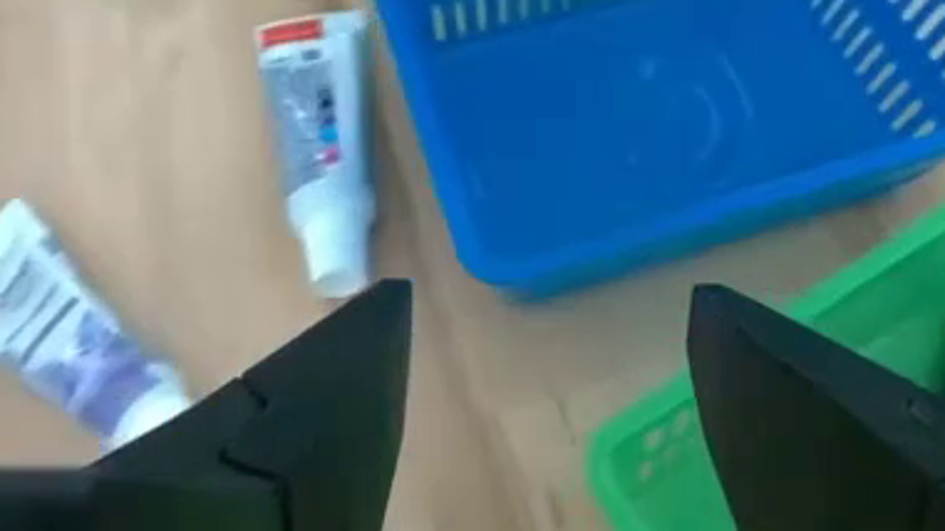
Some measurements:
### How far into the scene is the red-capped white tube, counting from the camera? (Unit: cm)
22.9

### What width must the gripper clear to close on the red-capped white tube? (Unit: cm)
2.8

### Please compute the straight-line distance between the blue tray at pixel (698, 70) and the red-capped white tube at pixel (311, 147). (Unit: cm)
12.3

